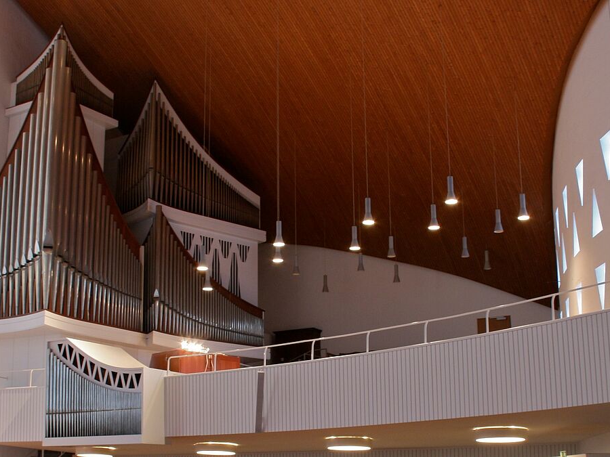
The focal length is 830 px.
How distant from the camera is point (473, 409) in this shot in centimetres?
1080

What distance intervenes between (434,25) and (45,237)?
25.9 ft

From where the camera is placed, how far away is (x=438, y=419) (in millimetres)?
11217

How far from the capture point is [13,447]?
1620 cm

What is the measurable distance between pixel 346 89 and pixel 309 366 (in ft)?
21.3

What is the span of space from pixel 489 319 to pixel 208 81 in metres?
8.40

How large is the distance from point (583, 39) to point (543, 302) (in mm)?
8445

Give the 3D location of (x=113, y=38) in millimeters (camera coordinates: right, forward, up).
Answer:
(-4153, 18263, 4121)

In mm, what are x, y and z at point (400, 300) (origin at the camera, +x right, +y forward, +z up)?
(2506, 21822, -1908)

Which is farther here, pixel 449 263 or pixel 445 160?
pixel 449 263

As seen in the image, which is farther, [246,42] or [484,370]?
[246,42]

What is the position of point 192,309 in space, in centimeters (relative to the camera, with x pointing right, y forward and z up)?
(-238, 1778, -171)

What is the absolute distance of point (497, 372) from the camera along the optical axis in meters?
10.6

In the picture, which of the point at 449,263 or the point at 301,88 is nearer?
the point at 301,88

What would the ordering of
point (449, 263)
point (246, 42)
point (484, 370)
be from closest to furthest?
point (484, 370)
point (246, 42)
point (449, 263)

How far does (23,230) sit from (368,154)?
24.3ft

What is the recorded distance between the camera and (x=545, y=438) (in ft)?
45.1

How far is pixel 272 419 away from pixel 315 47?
24.0 feet

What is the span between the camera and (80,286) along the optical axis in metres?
15.6

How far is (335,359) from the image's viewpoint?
41.4 ft

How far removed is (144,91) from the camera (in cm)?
1975

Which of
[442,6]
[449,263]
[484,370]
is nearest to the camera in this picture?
[484,370]

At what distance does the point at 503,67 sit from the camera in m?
15.0
